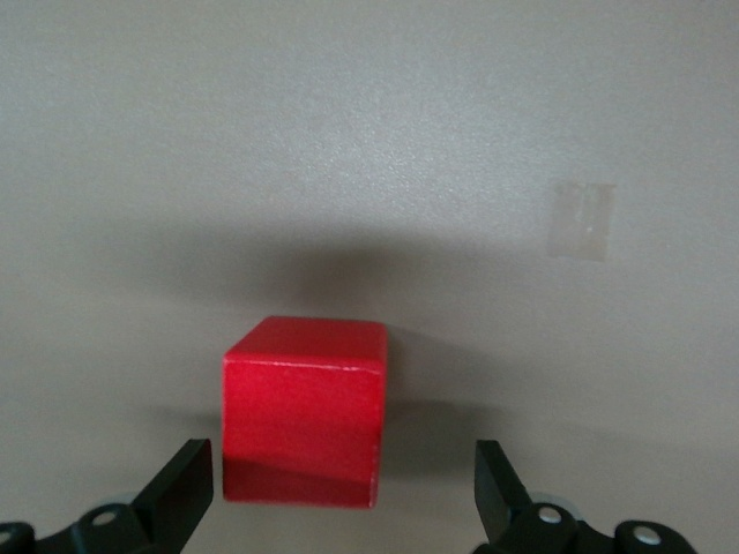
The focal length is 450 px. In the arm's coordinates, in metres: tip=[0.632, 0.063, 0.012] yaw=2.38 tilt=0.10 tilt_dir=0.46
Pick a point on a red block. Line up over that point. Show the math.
Red block: at (304, 427)
Spot straight below the gripper: (345, 451)
Gap right in the image ~ -0.010 m
Gap up in the image ~ 0.021 m
Image right, in the arm's axes = (cos(yaw), sin(yaw)) = (cos(2.38), sin(2.38)) = (-0.724, 0.690)
Image up, in the arm's axes = (-sin(yaw), cos(yaw)) = (-0.690, -0.724)
Move = gap right * image right + gap up * image up = -0.010 * (-0.724, 0.690) + 0.021 * (-0.690, -0.724) = (-0.007, -0.022) m
Goal = tip + move = (0.632, 0.063) + (-0.007, -0.022) = (0.625, 0.041) m
Distance to move = sqrt((-0.007)**2 + (-0.022)**2) = 0.023 m
Lined up to begin with (within 0.02 m)? 0.023 >= 0.02, so no
